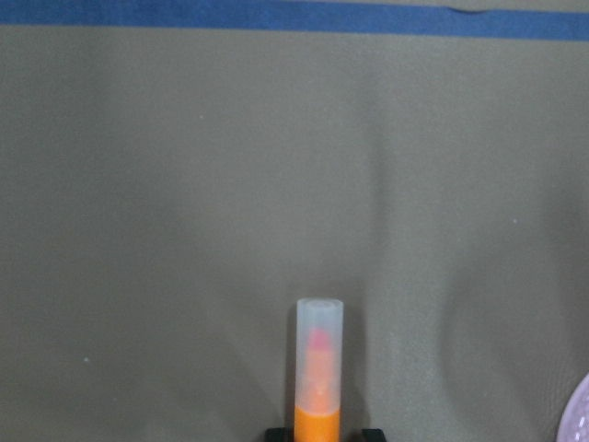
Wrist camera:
how far between the surface at <358, 403> and the surface at <486, 41>
Give it in m. No need to be exact. 0.14 metres
What's the depth to the surface at <183, 53>, in m? No need to be exact. 0.14 metres
distance camera the surface at <368, 86>
Give it in m. No need to be exact. 0.15 metres
